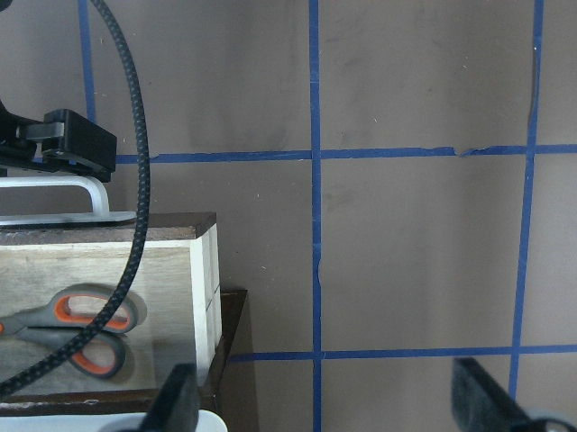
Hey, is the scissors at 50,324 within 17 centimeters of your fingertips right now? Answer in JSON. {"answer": false}
